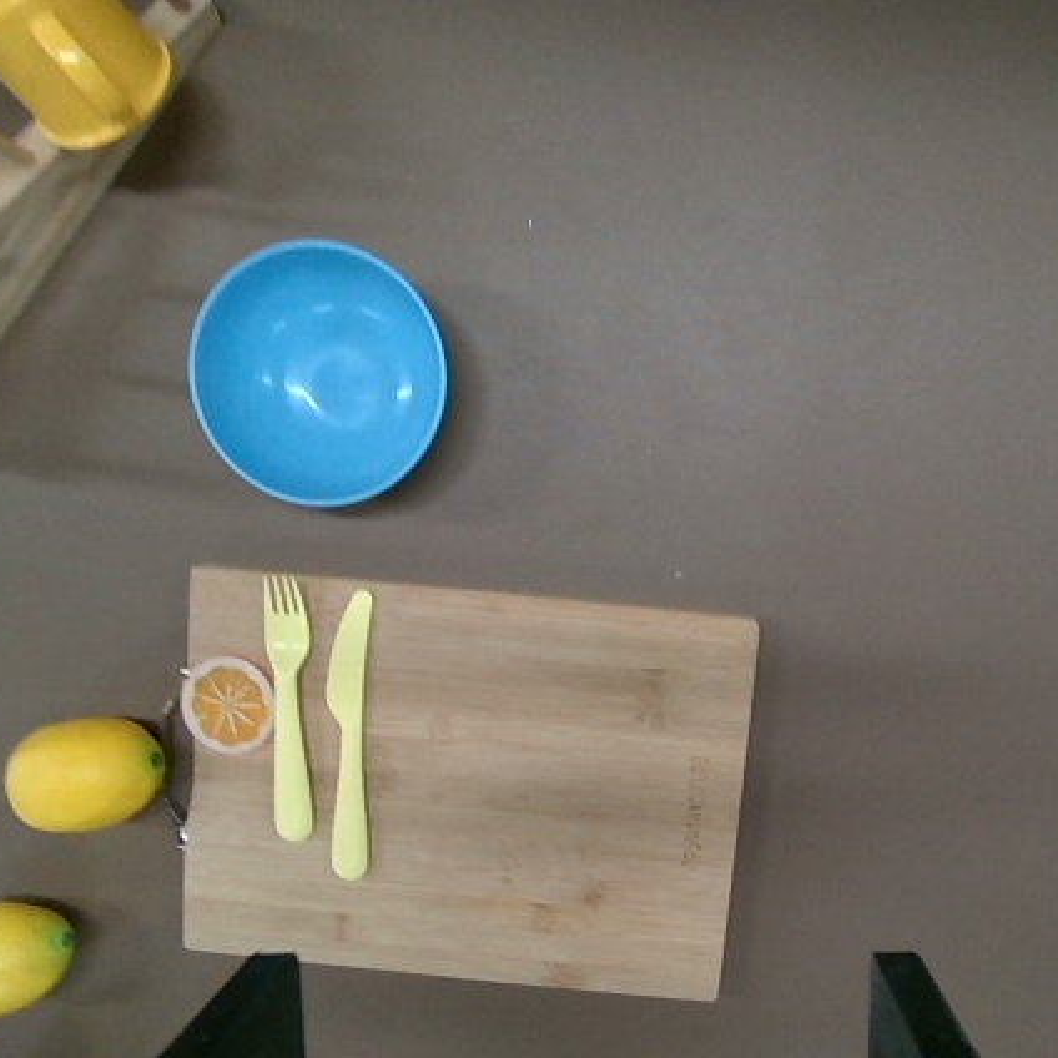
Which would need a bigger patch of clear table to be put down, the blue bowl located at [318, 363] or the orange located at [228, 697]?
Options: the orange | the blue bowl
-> the blue bowl
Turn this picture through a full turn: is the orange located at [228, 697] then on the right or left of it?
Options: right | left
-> left
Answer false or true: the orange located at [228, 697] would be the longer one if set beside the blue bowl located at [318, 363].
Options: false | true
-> false
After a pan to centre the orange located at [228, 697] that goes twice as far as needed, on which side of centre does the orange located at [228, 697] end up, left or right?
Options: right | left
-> right
